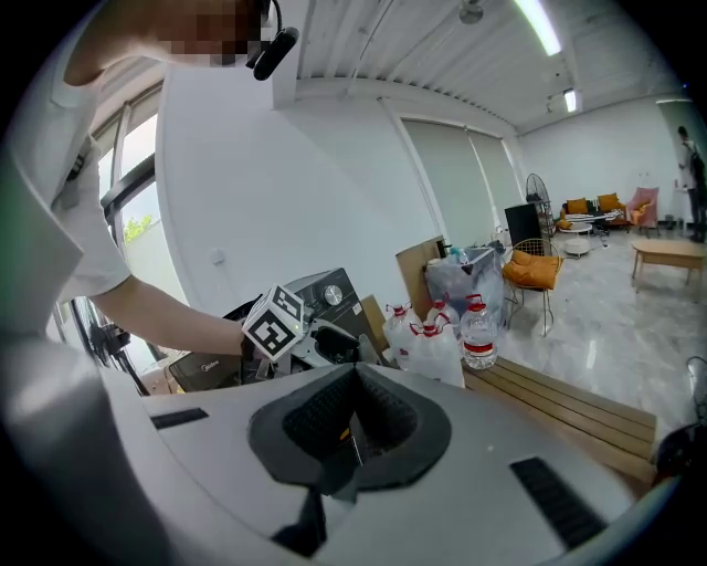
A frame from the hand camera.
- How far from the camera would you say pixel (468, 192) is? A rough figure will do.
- approximately 207 cm
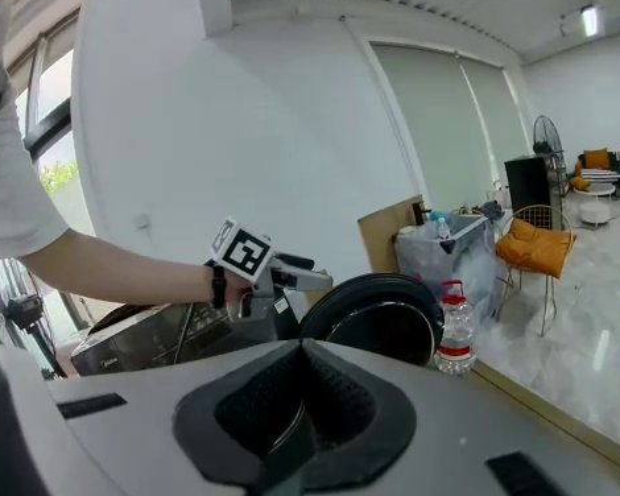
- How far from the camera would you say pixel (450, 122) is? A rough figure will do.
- approximately 177 cm
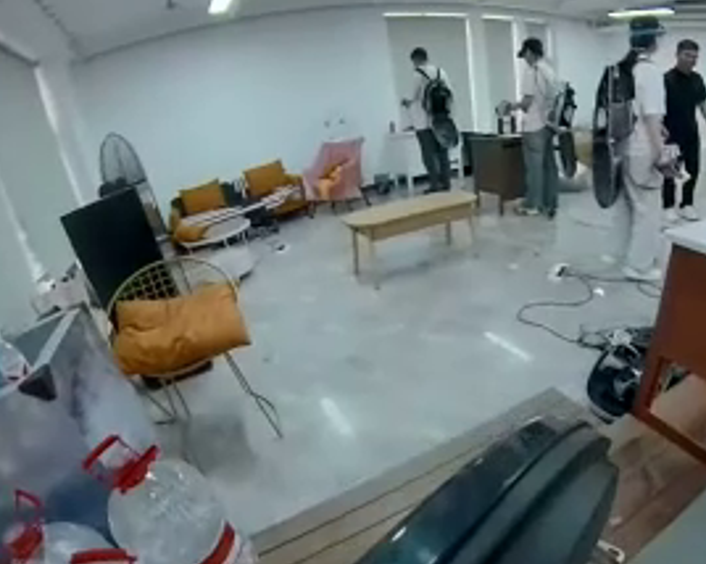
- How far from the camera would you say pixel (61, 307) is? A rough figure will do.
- approximately 248 cm
